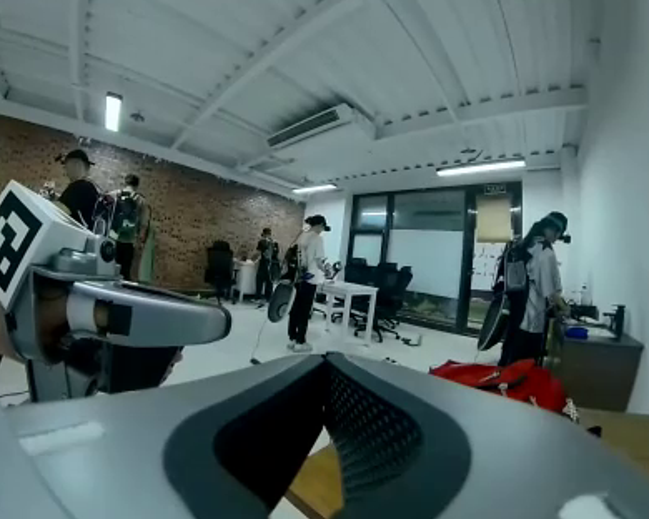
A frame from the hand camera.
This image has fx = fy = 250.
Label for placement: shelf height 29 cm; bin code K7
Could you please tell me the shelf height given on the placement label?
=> 29 cm
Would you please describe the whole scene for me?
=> This is a bright indoor room with a pale floor and ceiling, where several people in dark caps are standing and working in different spots. There are tables, dark office chairs and glass panels towards the back. Grey gripper parts fill the foreground, with a black-and-white patterned cube at the left and a red bag at the right.
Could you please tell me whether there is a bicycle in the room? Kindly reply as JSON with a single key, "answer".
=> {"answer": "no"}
What is the true 3D distance from pixel (518, 173) to the backpack located at (503, 378)? Reply in plain English.
=> About 417 centimetres.
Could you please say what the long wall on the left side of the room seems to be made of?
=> It seems to be made of brown brick.
Okay, the backpack located at (503, 378) versus pixel (345, 39): which one's closer to the camera? Reply in plain English.
=> The nearer one is the backpack located at (503, 378).
